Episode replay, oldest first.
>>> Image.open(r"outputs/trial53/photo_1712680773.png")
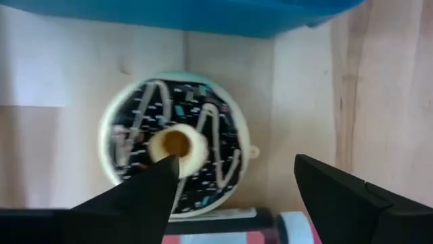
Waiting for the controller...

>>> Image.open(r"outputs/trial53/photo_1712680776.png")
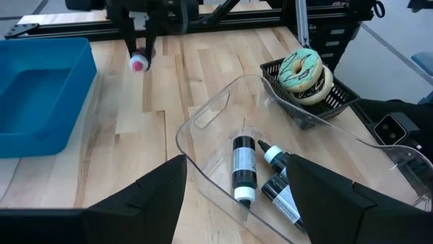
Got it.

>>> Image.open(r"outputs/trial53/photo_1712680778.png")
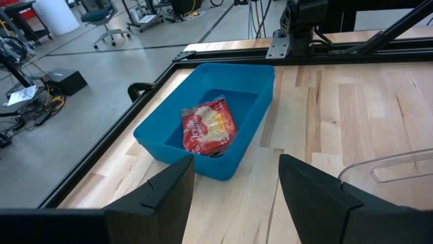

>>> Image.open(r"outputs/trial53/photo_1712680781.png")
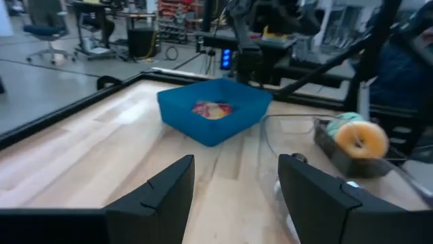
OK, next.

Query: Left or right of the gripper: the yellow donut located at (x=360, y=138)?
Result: Right for the yellow donut located at (x=360, y=138).
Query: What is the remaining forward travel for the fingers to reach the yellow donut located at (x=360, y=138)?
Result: 26.3 cm ahead.
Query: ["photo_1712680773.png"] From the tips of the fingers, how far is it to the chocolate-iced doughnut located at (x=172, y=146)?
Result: That's about 3.5 cm.
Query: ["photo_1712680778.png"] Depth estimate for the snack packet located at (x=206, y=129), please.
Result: Depth: 41.1 cm.
